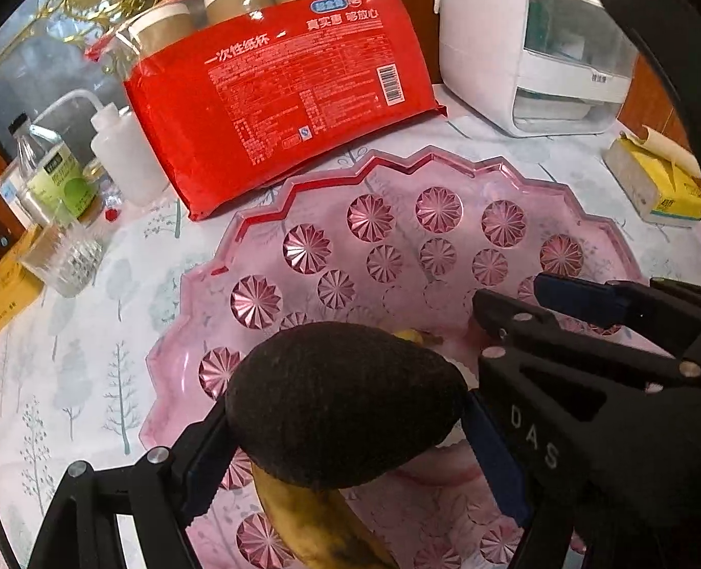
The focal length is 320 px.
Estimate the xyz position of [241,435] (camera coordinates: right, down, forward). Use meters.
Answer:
(-0.032, 0.043, 0.080)

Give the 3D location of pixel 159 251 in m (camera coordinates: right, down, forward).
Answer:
(-0.182, -0.035, 0.260)

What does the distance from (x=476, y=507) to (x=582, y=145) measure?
0.420 metres

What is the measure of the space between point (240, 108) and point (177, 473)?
0.246 m

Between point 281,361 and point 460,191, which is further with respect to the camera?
point 460,191

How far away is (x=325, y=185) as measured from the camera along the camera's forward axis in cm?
17.9

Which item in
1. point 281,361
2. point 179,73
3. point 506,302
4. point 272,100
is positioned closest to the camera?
point 281,361

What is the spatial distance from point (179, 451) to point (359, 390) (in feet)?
0.180

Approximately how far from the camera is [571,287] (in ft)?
0.398

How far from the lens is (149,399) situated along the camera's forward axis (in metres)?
0.184

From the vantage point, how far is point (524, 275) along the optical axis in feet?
0.581

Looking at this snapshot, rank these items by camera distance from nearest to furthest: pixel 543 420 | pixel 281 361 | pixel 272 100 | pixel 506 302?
pixel 543 420 < pixel 281 361 < pixel 506 302 < pixel 272 100

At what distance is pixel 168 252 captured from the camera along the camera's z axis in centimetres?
25.7

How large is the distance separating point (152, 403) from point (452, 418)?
0.202 m

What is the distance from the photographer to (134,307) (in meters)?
0.229

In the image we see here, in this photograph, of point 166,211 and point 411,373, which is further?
point 166,211

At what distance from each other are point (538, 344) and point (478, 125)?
327 mm

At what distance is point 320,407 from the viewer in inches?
3.04

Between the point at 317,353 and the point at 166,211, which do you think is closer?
the point at 317,353

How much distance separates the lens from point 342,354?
0.286 ft

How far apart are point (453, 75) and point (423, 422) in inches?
15.68

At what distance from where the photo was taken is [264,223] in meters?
0.170

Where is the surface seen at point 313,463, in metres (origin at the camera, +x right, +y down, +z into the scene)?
(-0.010, 0.048, 0.074)
